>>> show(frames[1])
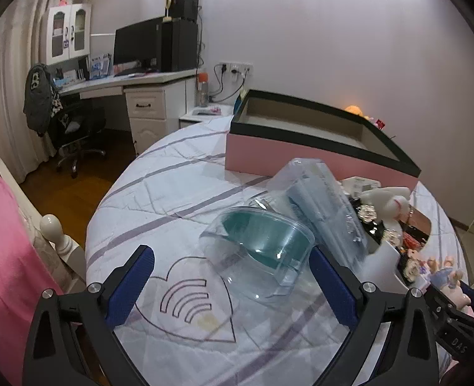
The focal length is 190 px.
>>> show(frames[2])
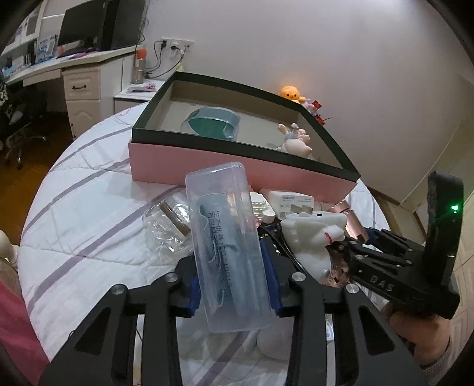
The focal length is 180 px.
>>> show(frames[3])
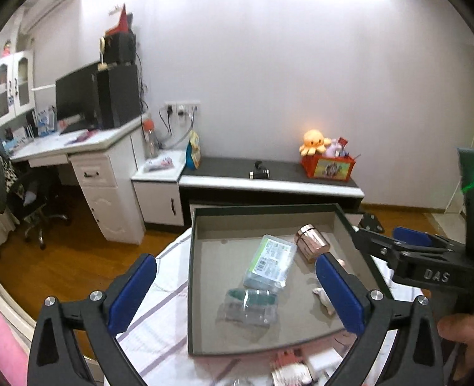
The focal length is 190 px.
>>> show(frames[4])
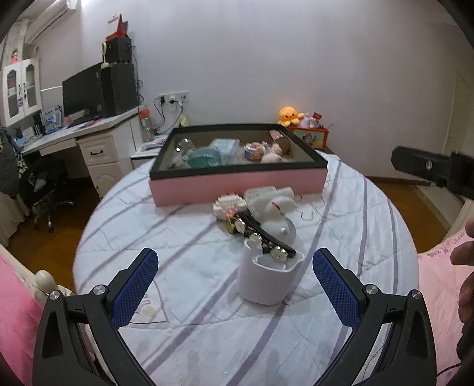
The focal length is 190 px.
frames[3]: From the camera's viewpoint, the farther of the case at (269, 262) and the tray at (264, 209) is the tray.
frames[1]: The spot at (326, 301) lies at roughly 4.4 inches from the camera.
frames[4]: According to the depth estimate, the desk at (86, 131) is 32.3 inches from the camera.
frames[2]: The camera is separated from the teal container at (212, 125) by 7.5 inches.
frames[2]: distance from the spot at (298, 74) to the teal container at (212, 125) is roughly 51.0 inches
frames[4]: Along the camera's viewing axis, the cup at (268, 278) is 5.5 inches out.
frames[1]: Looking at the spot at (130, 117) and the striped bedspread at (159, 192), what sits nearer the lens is the striped bedspread at (159, 192).
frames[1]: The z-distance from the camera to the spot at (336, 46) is 35.4 inches.
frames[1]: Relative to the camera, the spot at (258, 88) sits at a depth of 49.2 inches.
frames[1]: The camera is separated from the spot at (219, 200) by 7.2 inches.
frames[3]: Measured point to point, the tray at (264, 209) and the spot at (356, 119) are 51.3 inches apart.
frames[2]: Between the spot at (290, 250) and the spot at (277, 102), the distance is 12.8 inches.
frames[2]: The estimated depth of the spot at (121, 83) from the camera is 33.2 inches.
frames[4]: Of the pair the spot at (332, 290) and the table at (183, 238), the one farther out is the table at (183, 238).
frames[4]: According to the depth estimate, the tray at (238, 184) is 10.7 inches from the camera.
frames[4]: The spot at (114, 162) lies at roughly 38.3 inches from the camera.
